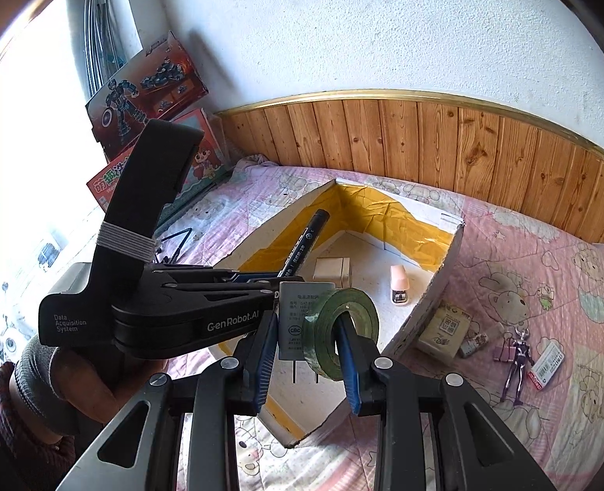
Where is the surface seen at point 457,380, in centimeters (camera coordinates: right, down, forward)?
(5.2, 4.5, 5.9)

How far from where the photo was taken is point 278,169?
0.73m

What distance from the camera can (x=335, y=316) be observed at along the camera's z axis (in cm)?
10.8

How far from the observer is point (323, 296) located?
11.4 cm

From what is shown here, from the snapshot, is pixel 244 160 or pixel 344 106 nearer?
pixel 344 106

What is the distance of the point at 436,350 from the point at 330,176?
1.580 ft

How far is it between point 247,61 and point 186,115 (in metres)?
0.27

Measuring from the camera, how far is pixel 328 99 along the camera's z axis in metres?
0.53

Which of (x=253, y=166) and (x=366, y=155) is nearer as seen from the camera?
(x=366, y=155)

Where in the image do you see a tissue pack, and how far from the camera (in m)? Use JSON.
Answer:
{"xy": [444, 329], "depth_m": 0.253}

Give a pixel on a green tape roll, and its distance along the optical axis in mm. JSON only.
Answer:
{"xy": [320, 336], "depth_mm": 101}

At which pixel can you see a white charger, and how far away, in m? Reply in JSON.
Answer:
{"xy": [296, 323], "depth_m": 0.113}

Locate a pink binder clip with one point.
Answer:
(503, 352)

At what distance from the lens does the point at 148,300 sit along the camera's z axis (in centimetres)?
8.4

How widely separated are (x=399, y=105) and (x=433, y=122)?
8.3cm

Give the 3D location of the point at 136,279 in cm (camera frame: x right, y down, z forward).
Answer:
(-7.5, 1.5, 8.9)

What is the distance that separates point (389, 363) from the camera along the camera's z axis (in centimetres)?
7.3

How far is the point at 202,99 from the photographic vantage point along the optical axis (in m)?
0.72

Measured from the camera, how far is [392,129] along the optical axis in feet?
1.61

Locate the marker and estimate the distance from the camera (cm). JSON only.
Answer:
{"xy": [304, 245], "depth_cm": 16.8}

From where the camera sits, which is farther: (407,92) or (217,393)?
(407,92)

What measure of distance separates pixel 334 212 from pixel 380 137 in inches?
10.41

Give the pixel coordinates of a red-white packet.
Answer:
(546, 364)
